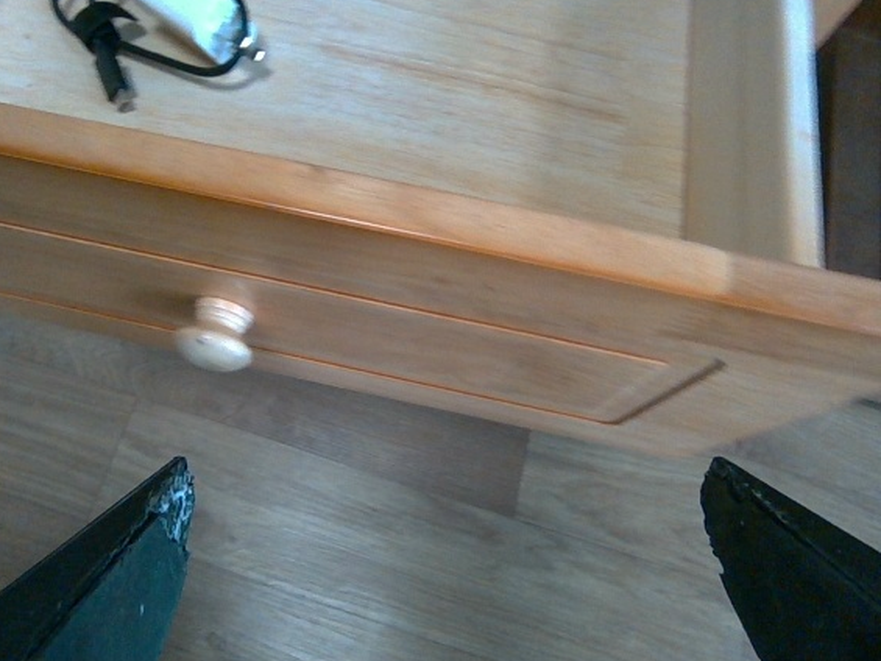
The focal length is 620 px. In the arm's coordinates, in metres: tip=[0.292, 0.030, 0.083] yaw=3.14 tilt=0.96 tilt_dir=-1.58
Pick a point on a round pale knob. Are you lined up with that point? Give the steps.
Round pale knob: pixel (219, 334)
Spot straight below the gripper: (381, 589)
Error right in the picture ≈ -0.058 m
Error up in the picture ≈ 0.060 m
Picture right, in the arm's axes = (cos(yaw), sin(yaw)) = (cos(3.14), sin(3.14)) = (-1.000, 0.002)
Picture up, in the arm's axes = (-sin(yaw), cos(yaw)) = (-0.002, -1.000)
Move = error right * picture right + error up * picture up = -0.058 * (-1.000, 0.002) + 0.060 * (-0.002, -1.000) = (0.058, -0.060) m
New position = tip + move = (0.292, 0.030) + (0.058, -0.060) = (0.350, -0.030) m
Distance to move = sqrt(0.058^2 + (-0.060)^2) = 0.083 m
Lined up (within 0.02 m)? 0.083 >= 0.02, so no
